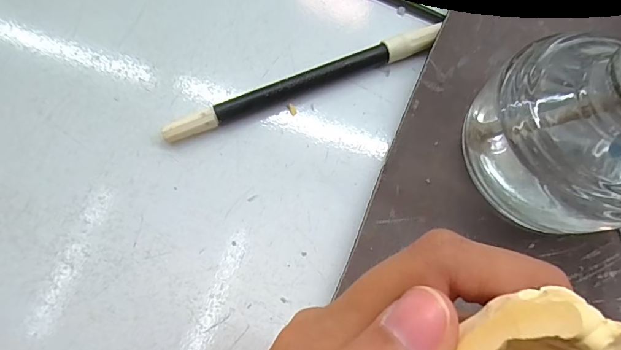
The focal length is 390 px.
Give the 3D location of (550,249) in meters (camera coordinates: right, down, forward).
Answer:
(0.100, 0.031, 0.165)

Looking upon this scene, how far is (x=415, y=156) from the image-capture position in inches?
6.81

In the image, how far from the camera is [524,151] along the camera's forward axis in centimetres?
15.2

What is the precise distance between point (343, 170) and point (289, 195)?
1.06 inches

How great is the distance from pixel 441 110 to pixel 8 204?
0.626ft

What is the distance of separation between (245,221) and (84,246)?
0.216ft

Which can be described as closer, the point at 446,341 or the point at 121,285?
the point at 446,341

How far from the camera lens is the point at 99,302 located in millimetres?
156

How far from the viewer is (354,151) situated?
0.179 metres

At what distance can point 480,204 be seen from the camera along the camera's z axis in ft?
0.558

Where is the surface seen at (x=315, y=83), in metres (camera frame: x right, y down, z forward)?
(0.002, -0.042, 0.181)

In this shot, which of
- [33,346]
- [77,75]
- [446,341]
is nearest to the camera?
[446,341]

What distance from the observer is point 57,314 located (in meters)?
0.154

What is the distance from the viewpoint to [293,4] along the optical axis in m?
0.200

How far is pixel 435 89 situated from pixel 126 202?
0.145 m

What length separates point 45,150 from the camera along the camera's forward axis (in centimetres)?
17.2

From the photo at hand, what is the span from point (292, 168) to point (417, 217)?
5.8cm

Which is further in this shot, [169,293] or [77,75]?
[77,75]

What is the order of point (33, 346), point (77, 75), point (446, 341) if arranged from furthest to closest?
1. point (77, 75)
2. point (33, 346)
3. point (446, 341)

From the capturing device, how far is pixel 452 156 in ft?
0.574

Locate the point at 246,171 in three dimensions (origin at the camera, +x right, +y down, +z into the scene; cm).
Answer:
(-2.8, -0.1, 17.3)

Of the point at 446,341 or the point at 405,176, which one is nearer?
the point at 446,341

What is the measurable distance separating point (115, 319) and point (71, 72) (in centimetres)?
11.3
